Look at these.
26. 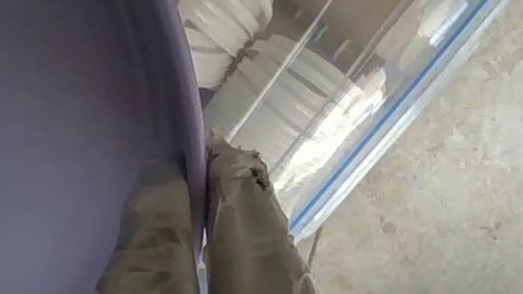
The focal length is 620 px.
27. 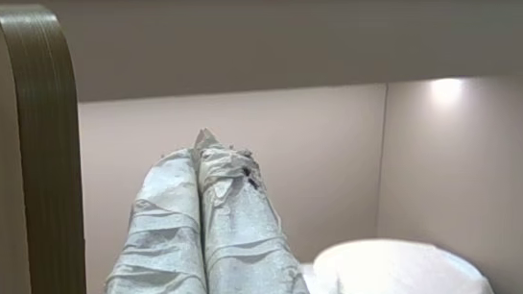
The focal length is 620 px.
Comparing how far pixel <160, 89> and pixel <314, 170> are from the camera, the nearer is pixel <160, 89>.
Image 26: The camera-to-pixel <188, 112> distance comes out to 0.121 meters.
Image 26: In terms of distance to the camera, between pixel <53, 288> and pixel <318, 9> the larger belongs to pixel <318, 9>.
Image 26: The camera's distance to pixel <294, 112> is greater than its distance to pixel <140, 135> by 0.209 meters.
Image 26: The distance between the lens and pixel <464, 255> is 0.641 meters.
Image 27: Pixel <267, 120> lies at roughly 1.060 meters from the camera.
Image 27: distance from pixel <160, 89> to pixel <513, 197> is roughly 0.624 meters
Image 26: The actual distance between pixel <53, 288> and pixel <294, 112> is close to 0.208 meters.
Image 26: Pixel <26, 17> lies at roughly 0.138 meters from the camera.
